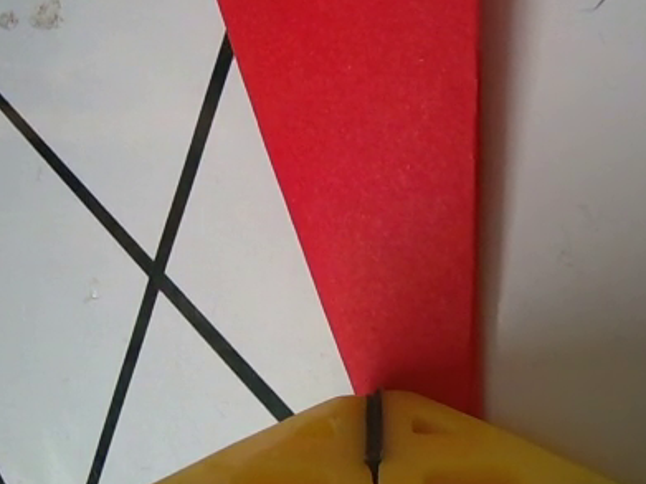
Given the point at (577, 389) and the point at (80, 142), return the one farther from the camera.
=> The point at (80, 142)
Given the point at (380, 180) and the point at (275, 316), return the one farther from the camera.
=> The point at (275, 316)
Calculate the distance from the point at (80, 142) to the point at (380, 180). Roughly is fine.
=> 9 centimeters
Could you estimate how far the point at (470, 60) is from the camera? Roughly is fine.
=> 8 centimeters
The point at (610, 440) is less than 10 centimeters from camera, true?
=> Yes
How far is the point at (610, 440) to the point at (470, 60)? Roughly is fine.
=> 5 centimeters
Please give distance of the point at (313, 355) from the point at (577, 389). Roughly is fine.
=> 4 centimeters
